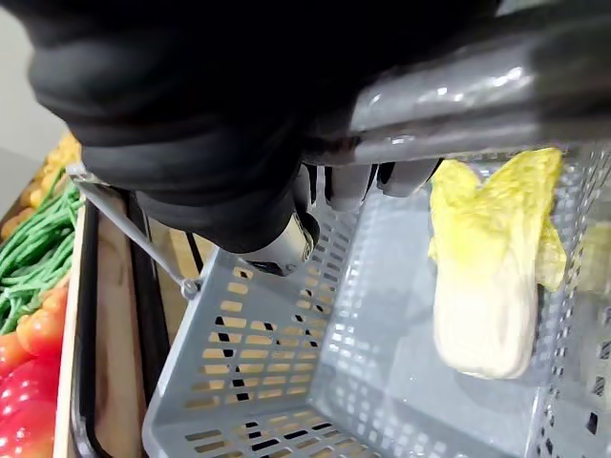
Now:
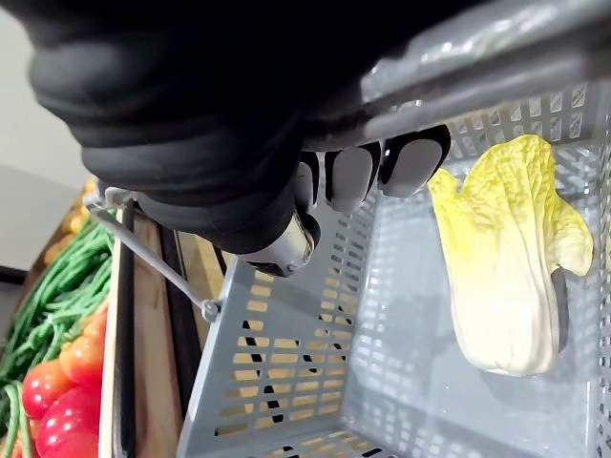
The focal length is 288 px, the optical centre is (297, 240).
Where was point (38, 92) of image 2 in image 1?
on the gripper
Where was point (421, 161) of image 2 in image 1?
moved
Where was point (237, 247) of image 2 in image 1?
on the gripper
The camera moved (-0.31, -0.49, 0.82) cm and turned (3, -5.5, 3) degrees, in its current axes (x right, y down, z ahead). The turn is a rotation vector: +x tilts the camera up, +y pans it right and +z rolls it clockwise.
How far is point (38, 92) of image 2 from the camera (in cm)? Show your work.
Same point in image 1: it moves with the camera, so can't triangulate
Depth ≈ 4.9 cm
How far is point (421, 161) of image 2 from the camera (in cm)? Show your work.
Same point in image 1: it moved, so can't triangulate
Depth ≈ 9.7 cm
